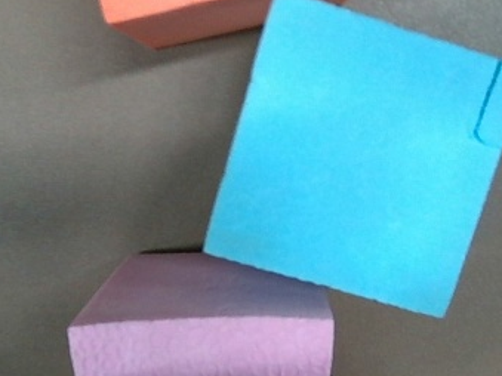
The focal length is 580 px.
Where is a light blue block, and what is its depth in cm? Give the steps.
Location: (375, 123)
Edges: (327, 284), (403, 30)
Size in pixels = sqrt((403 - 327)^2 + (284 - 30)^2) = 265 px
Actual size: about 5.9 cm
Distance = focal length * actual size / size in pixels = 580 * 5.9 / 265 = 12.9 cm
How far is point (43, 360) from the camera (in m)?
0.199
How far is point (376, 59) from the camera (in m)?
0.125
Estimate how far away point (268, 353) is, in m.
0.126
